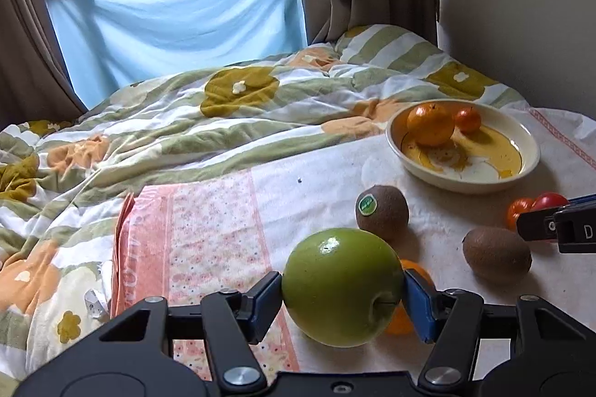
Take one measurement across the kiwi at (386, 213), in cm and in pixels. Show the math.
True size ≈ 4.9 cm
Edge pixels: (355, 213), (408, 213)
Size in pixels = 408 − 355 = 53 px
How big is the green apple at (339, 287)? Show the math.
True size ≈ 4.9 cm
Edge pixels: (314, 339), (367, 232)
Size in pixels = √((367 − 314)² + (339 − 232)²) = 119 px
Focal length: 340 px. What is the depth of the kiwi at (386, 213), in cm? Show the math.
Depth = focal length × true size / size in pixels = 340 × 4.9 / 53 = 31.4 cm
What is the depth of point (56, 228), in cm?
63.7
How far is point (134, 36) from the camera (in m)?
1.175
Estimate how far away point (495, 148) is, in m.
0.419
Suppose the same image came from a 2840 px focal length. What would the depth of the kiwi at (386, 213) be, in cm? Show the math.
Depth = focal length × true size / size in pixels = 2840 × 4.9 / 53 = 262.6 cm
